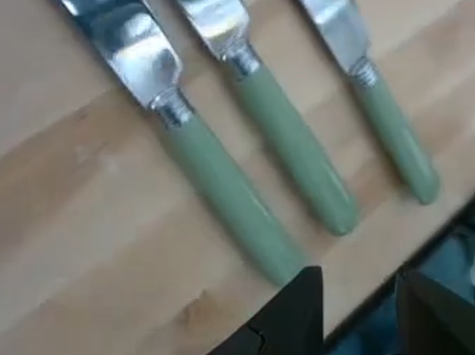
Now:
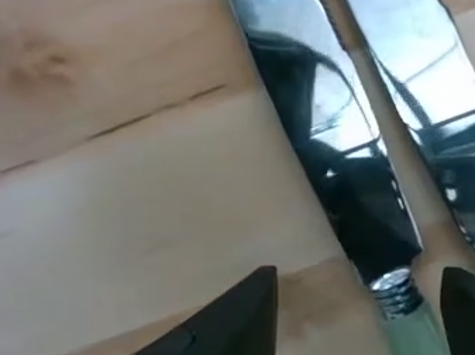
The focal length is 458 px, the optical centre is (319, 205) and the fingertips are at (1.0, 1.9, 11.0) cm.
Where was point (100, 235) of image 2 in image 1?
out of view
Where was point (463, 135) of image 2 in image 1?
out of view
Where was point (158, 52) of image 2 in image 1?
out of view
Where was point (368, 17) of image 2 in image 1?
out of view
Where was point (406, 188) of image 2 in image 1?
[161, 19]
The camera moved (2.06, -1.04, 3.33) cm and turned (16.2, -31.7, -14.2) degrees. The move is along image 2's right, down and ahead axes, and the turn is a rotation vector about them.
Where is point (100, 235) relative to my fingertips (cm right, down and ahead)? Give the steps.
In image 1: out of view, so can't triangulate
Depth by eye ≈ 10.6 cm
Right of the camera = (x - centre x) * depth / focal length = (100 - 319) * 10.6 / 458 = -5.1 cm
Down from the camera = (y - centre y) * depth / focal length = (235 - 205) * 10.6 / 458 = 0.7 cm
Offset = (right, down, depth) - fingertips = (-5.1, 0.7, 10.6) - (1.0, 1.9, 11.0) = (-6.1, -1.2, -0.4) cm
Would closing now pinch that exact spot? no
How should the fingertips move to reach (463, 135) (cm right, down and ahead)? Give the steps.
In image 1: out of view, so can't triangulate
Depth by eye ≈ 10.2 cm
Right of the camera = (x - centre x) * depth / focal length = (463 - 319) * 10.2 / 458 = 3.2 cm
Down from the camera = (y - centre y) * depth / focal length = (135 - 205) * 10.2 / 458 = -1.6 cm
Offset = (right, down, depth) - fingertips = (3.2, -1.6, 10.2) - (1.0, 1.9, 11.0) = (2.2, -3.5, -0.8) cm
Would closing now pinch that exact spot? no
